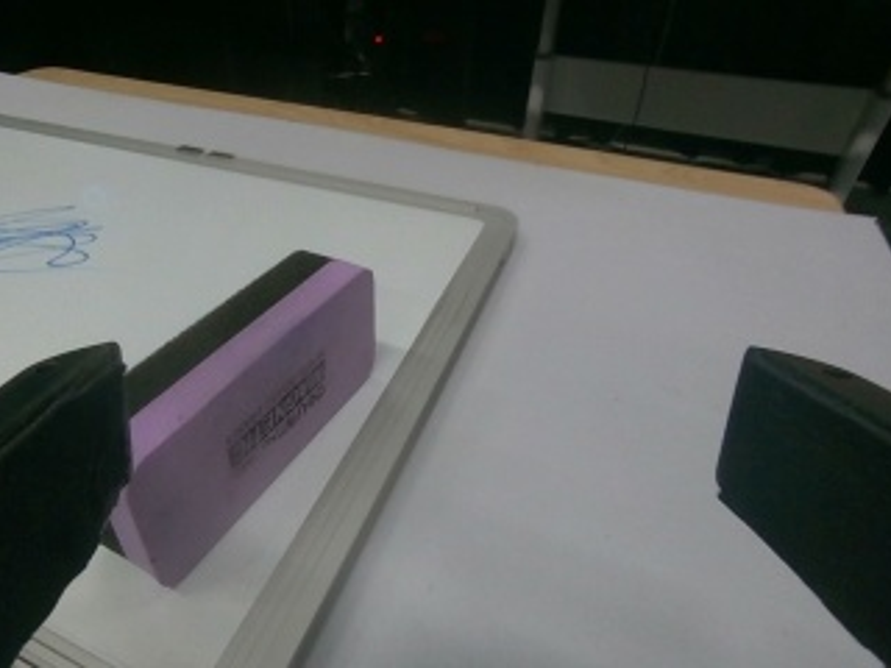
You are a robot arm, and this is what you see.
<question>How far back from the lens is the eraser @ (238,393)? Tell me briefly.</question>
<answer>About 0.164m.</answer>
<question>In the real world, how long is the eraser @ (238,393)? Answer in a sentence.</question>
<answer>I'd put the eraser @ (238,393) at 0.107m.</answer>
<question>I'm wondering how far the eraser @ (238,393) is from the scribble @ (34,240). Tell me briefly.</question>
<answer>roughly 0.220m</answer>
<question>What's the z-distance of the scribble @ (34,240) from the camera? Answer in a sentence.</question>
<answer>It's about 0.321m away.</answer>
